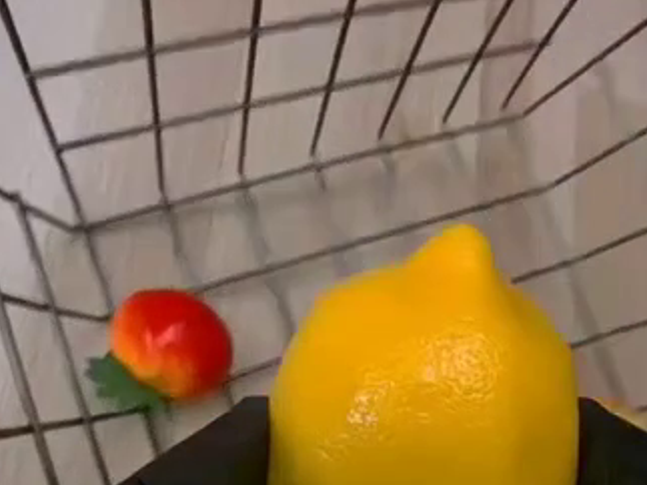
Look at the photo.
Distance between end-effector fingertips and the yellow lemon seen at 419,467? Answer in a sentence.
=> The Euclidean distance from the gripper fingertips to the yellow lemon seen at 419,467 is 0.025 m.
